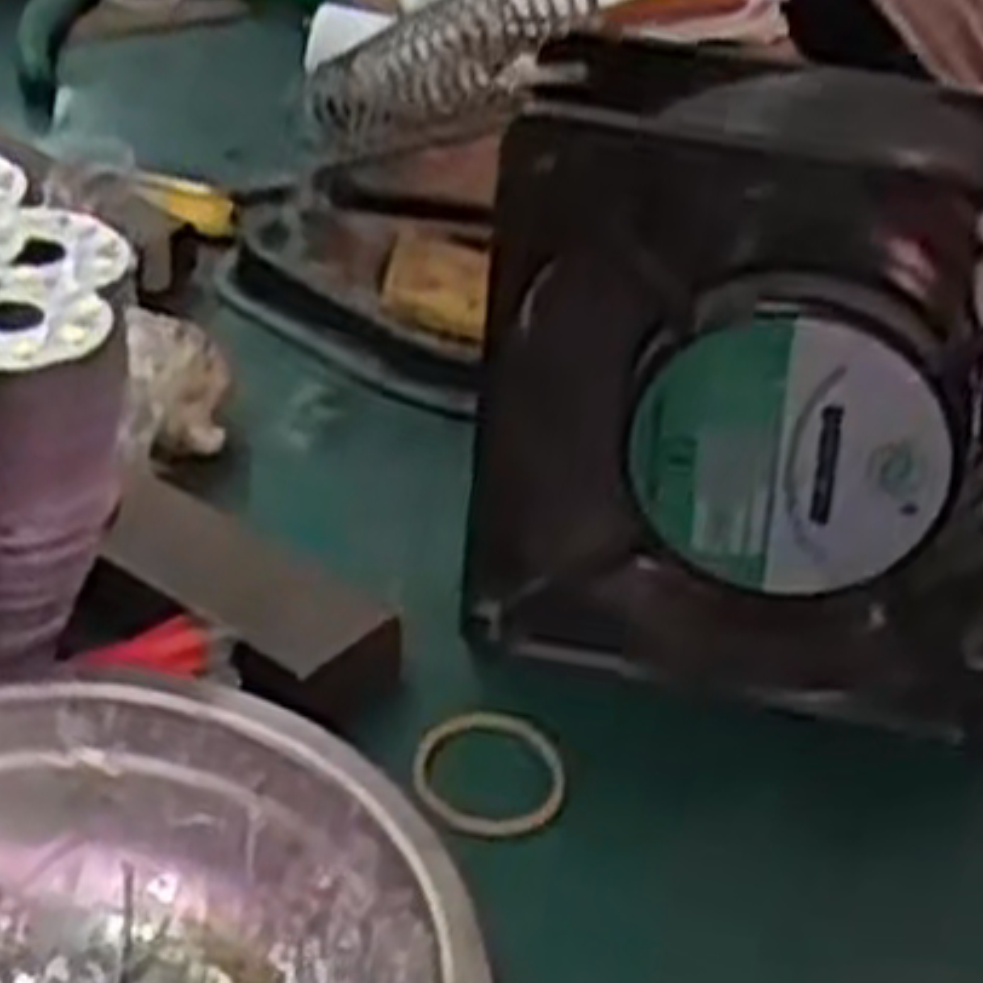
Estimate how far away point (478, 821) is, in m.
0.381
